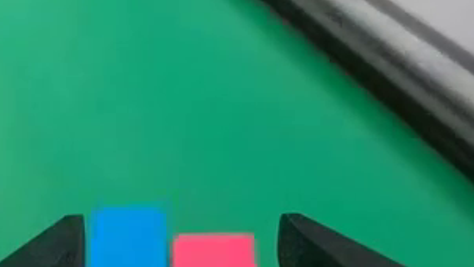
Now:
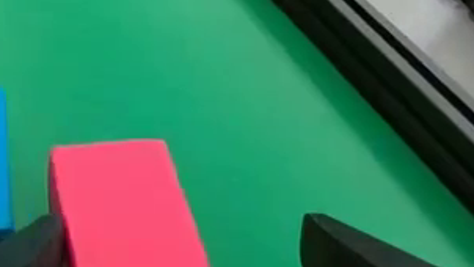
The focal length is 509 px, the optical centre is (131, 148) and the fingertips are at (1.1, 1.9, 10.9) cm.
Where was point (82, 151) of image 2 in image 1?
[192, 240]
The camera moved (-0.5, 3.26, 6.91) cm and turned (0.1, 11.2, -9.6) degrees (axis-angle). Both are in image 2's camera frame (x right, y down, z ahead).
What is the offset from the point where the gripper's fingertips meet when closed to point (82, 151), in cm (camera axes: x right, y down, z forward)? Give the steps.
In image 1: (192, 240)
Lens distortion: small
Without the rotation = (192, 240) rotated by (-0.1, -11.2, 9.6) degrees = (76, 241)
Disparity in y = 241 − 151 = 90 px
Pixels from centre = 241 − 148 = 93 px
Depth = (focal length × move down − pixels from centre × move ahead) / disparity = (509 × 3.26 − 93 × 6.91) / 90 = (1659.34 − 642.63) / 90 = 1016.71 / 90 = 11.3 cm
Right of the camera = (x − centre x) × depth / focal length = (82 − 131) × 11.3 / 509 = -1.1 cm
Down from the camera = (y − centre y) × depth / focal length = (151 − 148) × 11.3 / 509 = 0.1 cm
From the fingertips = (right, down, depth) − fingertips = (-1.1, 0.1, 11.3) − (1.1, 1.9, 10.9) = (-2.2, -1.8, 0.4) cm
Between the fingers? maybe
